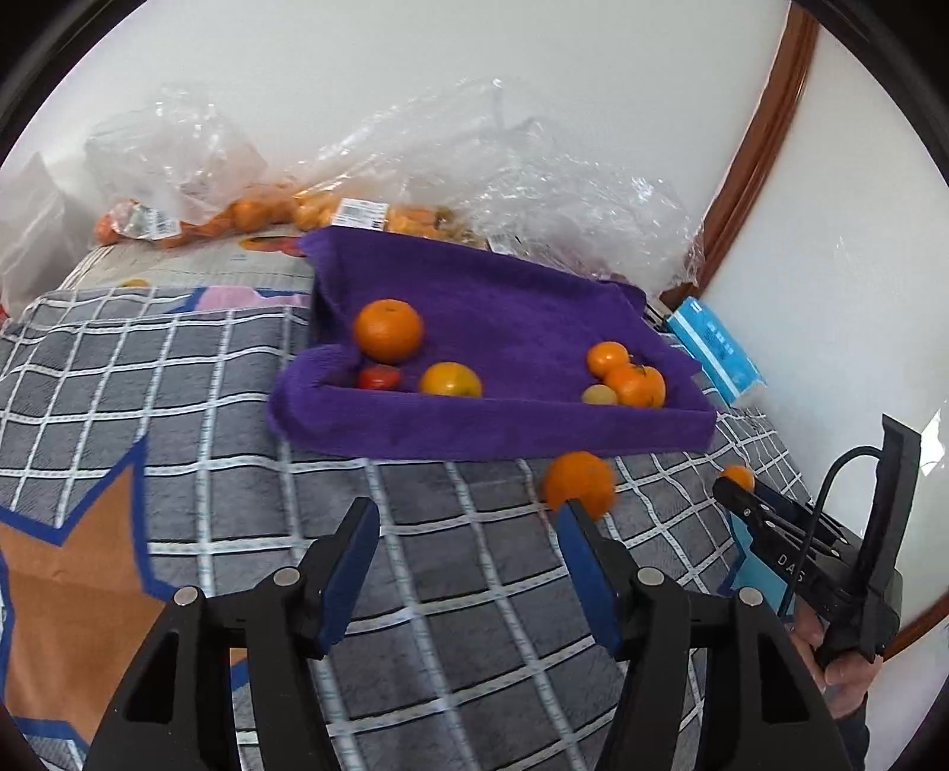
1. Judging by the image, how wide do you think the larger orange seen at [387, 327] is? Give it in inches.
1.6 inches.
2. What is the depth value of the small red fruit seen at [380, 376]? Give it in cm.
18.0 centimetres.
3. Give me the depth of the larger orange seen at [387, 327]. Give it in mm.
201 millimetres.
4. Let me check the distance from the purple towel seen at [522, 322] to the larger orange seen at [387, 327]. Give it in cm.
15.3 centimetres.
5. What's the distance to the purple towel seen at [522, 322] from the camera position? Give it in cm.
31.7 centimetres.
